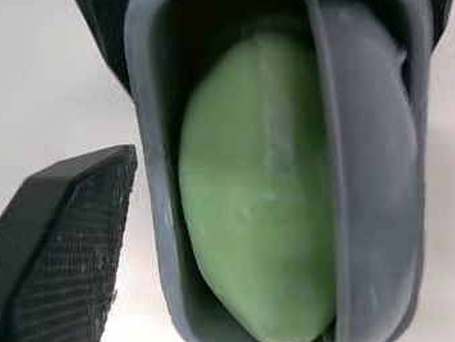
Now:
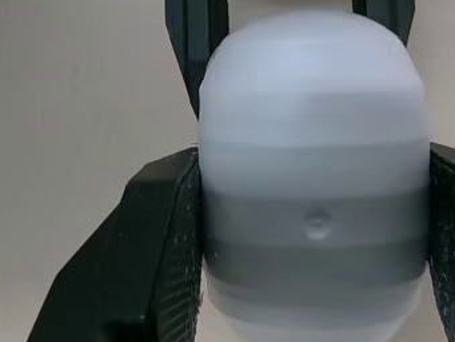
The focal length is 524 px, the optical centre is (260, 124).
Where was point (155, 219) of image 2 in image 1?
on the gripper
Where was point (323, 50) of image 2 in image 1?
moved
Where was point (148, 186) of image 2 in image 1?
on the gripper
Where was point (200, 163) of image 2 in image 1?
on the gripper
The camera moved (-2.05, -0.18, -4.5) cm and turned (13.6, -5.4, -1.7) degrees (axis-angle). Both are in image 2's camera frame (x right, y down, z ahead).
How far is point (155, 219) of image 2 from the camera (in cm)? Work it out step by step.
Match in image 1: it moves with the camera, so can't triangulate
Depth ≈ 6.9 cm
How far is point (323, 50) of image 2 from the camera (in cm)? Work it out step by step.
Match in image 1: it moved, so can't triangulate
Depth ≈ 8.4 cm
